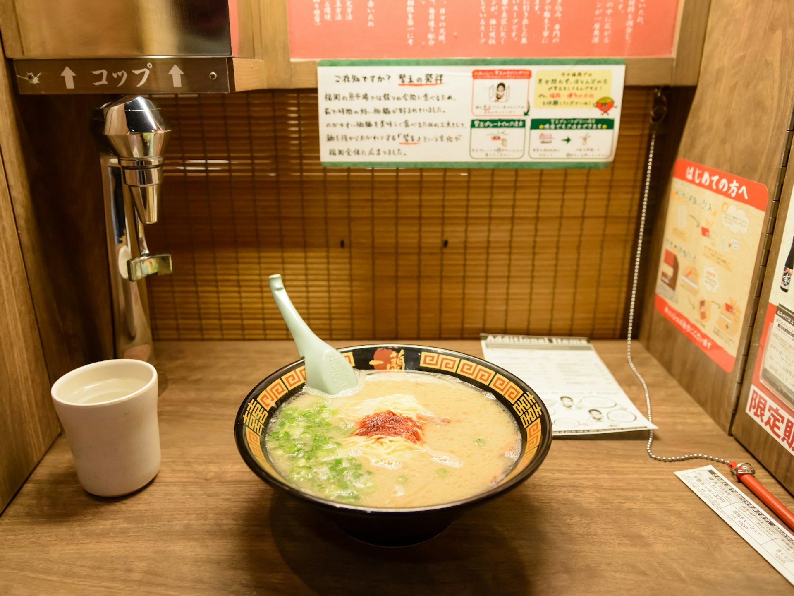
How far away from the viewer does the white paper slip seen at (567, 383) sit?
about 756 millimetres
Where along the depth axis is the white ceramic cup, counting from the camera?
about 583 millimetres
The spot at (544, 277) and the spot at (99, 430): which one is nearer to the camera?
the spot at (99, 430)
Tell me the distance between the camera and the spot at (700, 477).
about 636 millimetres
